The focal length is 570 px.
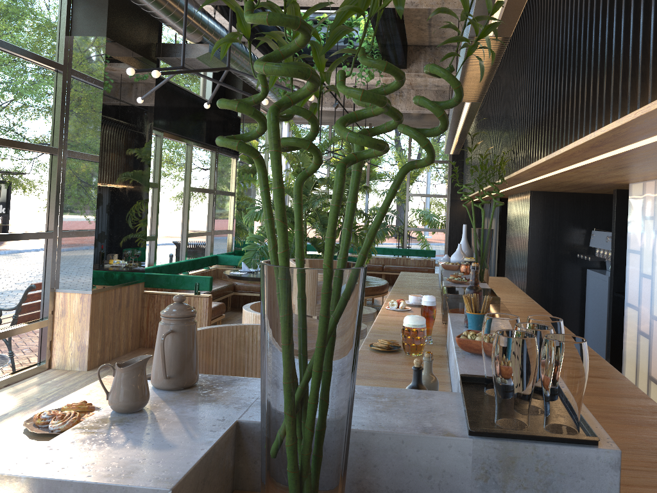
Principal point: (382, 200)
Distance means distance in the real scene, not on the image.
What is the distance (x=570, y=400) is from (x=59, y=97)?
5.78 meters

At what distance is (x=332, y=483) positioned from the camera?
1023mm

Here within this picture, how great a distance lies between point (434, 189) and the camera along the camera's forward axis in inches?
532

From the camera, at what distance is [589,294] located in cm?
670

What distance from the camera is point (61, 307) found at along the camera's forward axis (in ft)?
18.3

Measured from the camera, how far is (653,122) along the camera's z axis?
1971 mm

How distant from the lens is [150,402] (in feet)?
4.41

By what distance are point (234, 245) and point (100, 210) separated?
397 centimetres

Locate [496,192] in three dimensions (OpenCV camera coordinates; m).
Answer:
(1.00, -0.08, 4.97)

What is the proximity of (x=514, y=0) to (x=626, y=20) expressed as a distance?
74 cm

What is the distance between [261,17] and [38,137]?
535 centimetres

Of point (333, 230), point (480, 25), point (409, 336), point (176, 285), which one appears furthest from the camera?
point (176, 285)

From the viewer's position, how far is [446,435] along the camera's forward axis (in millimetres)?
1222

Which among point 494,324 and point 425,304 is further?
point 425,304

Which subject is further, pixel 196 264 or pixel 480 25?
pixel 196 264

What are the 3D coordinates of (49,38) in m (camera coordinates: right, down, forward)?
(-3.18, -1.55, 5.44)

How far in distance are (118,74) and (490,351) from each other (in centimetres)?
555

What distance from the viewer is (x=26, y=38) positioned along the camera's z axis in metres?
5.13

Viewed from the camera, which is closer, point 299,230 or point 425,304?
point 299,230

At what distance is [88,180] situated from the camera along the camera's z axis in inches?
220

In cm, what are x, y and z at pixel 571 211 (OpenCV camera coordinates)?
(233, 13, 703)

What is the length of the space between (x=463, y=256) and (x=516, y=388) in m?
3.77

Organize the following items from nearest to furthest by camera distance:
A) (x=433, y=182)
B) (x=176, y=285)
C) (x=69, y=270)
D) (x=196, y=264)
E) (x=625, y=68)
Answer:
1. (x=625, y=68)
2. (x=69, y=270)
3. (x=176, y=285)
4. (x=196, y=264)
5. (x=433, y=182)
